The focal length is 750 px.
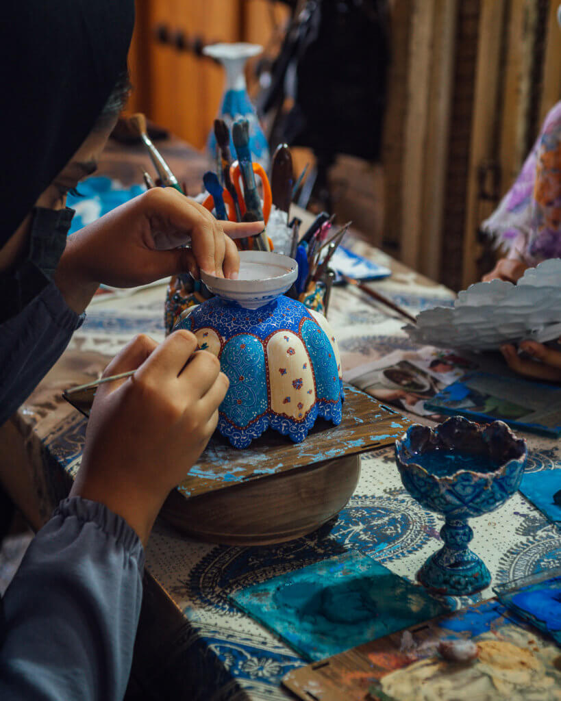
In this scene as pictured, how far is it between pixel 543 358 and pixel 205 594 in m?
0.66

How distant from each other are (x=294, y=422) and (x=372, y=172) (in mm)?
2593

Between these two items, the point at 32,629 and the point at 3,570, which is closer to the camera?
the point at 32,629

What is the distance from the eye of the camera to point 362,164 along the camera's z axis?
11.2 feet

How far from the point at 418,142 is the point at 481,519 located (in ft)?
7.48

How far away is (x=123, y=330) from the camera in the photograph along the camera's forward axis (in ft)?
4.72

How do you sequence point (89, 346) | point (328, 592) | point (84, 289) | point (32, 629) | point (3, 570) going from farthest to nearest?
1. point (3, 570)
2. point (89, 346)
3. point (84, 289)
4. point (328, 592)
5. point (32, 629)

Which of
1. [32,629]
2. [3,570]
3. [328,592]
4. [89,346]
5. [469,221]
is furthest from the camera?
[469,221]

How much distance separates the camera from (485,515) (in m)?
0.89

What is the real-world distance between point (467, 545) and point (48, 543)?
41 centimetres

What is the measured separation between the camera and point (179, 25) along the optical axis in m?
4.93

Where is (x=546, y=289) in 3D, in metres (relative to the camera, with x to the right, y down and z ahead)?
(0.38, -0.09, 1.06)

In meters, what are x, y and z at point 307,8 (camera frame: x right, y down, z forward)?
(0.10, -1.23, 2.69)

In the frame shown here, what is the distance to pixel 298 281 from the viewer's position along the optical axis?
109cm

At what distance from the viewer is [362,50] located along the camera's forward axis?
9.07 ft

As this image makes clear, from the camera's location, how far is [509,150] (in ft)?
8.57

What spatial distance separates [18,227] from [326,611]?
0.46m

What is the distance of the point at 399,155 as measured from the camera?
303 centimetres

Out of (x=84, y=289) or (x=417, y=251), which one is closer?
(x=84, y=289)

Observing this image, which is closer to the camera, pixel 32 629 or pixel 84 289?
pixel 32 629

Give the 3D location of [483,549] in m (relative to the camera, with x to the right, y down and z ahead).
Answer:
(0.22, 0.22, 0.82)

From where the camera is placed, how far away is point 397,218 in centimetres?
311

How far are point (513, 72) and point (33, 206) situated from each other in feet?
7.41
